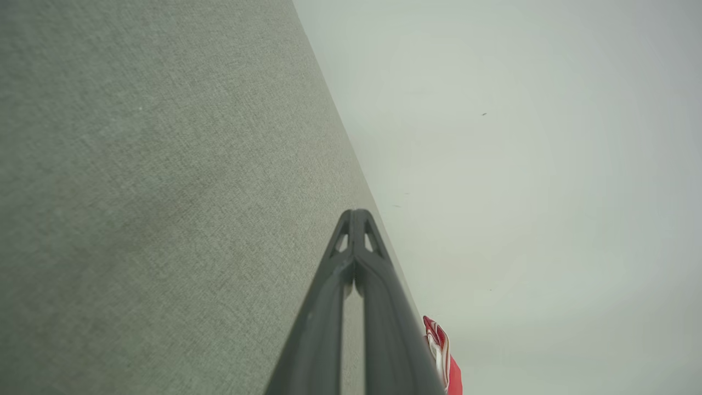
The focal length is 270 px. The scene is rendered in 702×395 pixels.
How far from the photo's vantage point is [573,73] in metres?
0.446

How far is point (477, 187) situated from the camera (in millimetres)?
622

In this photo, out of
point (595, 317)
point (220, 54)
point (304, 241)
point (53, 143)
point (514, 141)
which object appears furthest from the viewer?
point (595, 317)

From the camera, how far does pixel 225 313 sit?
14.3 centimetres

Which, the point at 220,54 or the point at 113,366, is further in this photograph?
the point at 220,54

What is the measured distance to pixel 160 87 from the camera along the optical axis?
0.422 ft

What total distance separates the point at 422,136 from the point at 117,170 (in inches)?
21.68

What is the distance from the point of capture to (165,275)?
0.396 feet

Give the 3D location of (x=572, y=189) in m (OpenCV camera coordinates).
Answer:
(0.493, 0.001, 0.568)

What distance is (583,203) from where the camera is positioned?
1.898ft

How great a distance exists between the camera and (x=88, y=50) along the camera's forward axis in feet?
0.342

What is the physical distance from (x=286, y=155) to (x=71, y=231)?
13.7 cm

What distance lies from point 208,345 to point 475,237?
0.707 metres

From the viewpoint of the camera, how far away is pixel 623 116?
46.2 cm

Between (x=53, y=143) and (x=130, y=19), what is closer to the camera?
(x=53, y=143)

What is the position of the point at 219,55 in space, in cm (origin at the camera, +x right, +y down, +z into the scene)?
(-8.0, -8.4, 16.5)

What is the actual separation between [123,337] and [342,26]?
0.542 meters

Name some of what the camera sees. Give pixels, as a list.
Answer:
- garment [447, 364]
